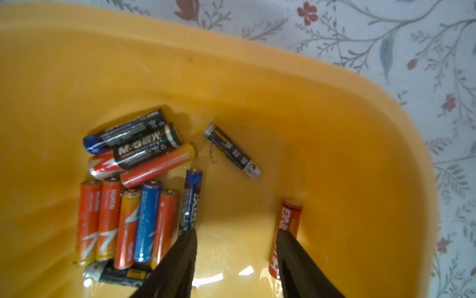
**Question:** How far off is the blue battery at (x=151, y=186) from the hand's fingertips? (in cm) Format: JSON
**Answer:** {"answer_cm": 5.7}

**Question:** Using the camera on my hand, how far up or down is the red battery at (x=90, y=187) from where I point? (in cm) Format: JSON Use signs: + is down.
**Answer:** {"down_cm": -3.0}

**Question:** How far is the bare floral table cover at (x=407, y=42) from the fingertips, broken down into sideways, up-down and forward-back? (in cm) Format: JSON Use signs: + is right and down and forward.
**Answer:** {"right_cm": 13.2, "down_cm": -9.7, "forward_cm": 8.7}

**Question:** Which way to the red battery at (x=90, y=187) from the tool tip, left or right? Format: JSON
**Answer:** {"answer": "left"}

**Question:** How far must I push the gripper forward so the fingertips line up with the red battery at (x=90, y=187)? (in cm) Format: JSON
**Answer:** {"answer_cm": 0.7}

